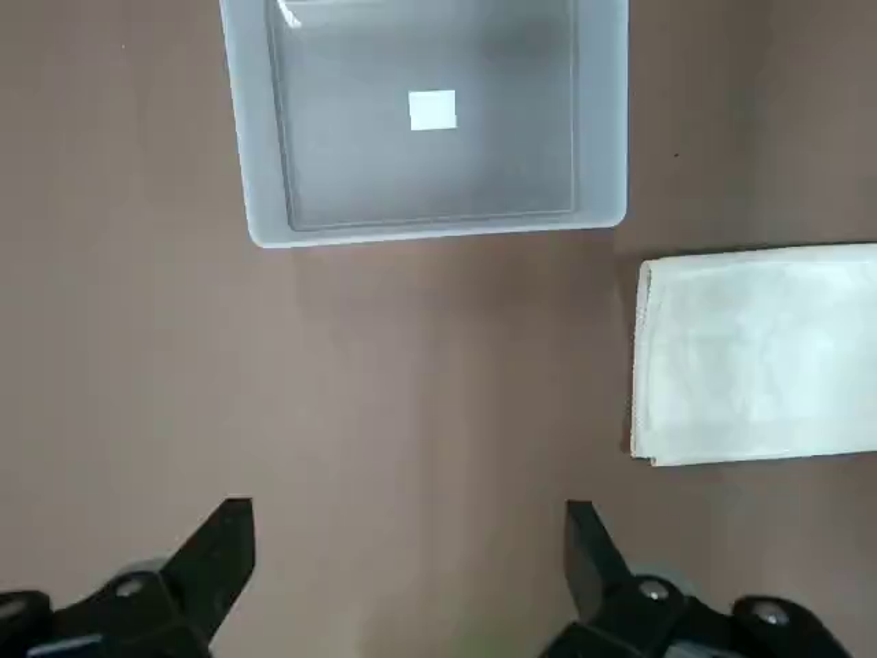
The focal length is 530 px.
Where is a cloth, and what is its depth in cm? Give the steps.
Location: (757, 342)
Endpoints: (749, 252), (759, 458)
Size in the image = sqrt((759 - 749)^2 + (458 - 252)^2) = 206 px
True size: about 23.6 cm
Depth = focal length * true size / size in the image = 530 * 23.6 / 206 = 60.7 cm
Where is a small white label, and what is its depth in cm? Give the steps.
Location: (430, 108)
Endpoints: (409, 112), (456, 109)
Size in the image = sqrt((456 - 409)^2 + (112 - 109)^2) = 47 px
True size: about 4.7 cm
Depth = focal length * true size / size in the image = 530 * 4.7 / 47 = 53.0 cm
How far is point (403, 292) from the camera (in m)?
0.565
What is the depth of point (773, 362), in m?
0.585
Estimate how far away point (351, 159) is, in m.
0.535
